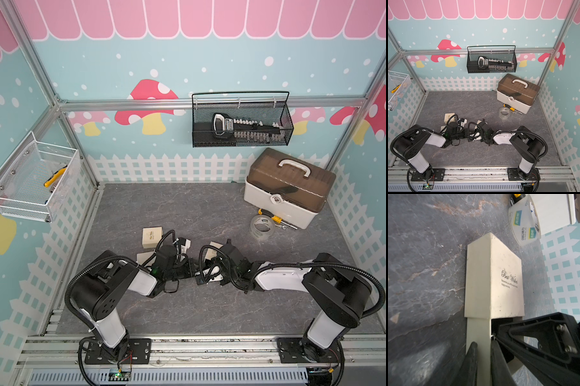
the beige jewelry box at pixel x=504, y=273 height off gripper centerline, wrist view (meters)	up by 0.045
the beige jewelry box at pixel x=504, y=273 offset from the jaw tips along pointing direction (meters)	0.055
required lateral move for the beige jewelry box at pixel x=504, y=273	right
